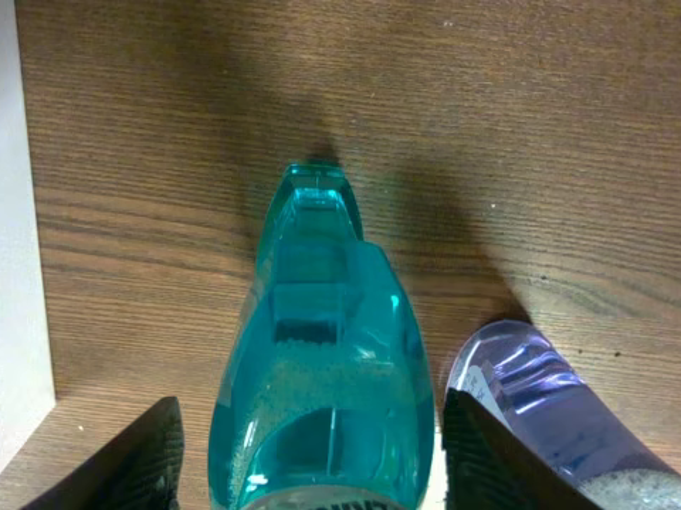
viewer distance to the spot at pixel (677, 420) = 24.4 cm
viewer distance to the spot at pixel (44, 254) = 19.0 cm
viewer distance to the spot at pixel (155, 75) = 17.1 cm
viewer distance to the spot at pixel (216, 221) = 19.2 cm
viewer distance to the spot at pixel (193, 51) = 16.9 cm
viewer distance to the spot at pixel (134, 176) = 18.3 cm
